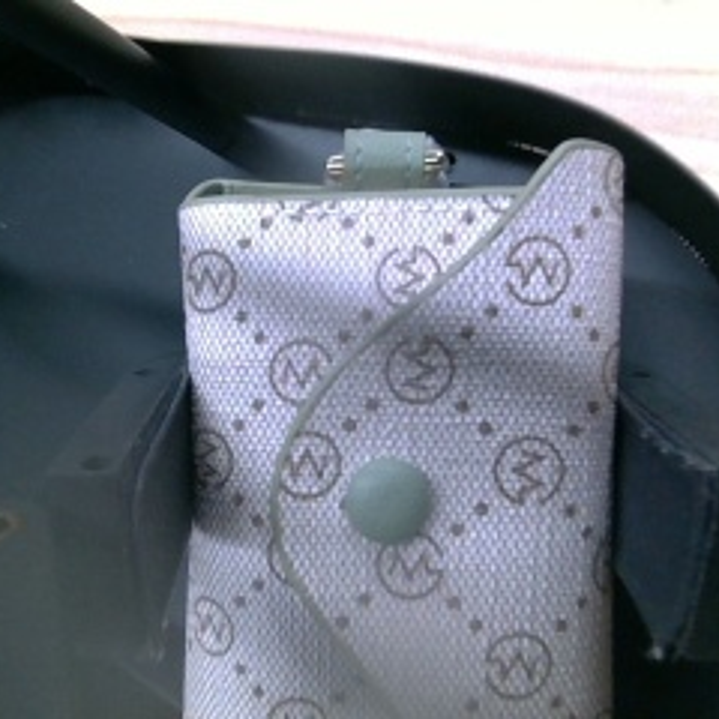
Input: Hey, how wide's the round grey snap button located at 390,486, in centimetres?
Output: 1.0
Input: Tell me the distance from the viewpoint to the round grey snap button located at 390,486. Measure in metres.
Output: 0.079
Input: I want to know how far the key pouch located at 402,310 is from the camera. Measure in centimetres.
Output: 7.9
